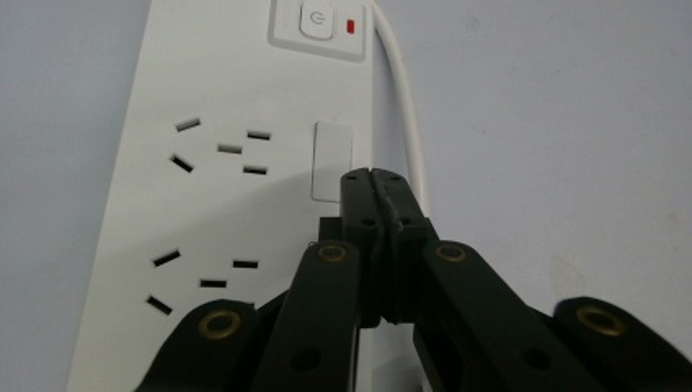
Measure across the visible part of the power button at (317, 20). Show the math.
True span ≈ 1.2 cm
Edge pixels: (301, 20), (332, 20)
Apparent span = 332 - 301 = 31 px
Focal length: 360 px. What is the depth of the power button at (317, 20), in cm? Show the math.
Depth = focal length * true span / apparent span = 360 * 1.2 / 31 = 13.9 cm
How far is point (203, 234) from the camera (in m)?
0.11
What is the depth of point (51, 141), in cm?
12.9
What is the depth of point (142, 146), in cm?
11.4
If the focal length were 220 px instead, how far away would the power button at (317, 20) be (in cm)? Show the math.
Depth = focal length * true span / apparent span = 220 * 1.2 / 31 = 8.5 cm
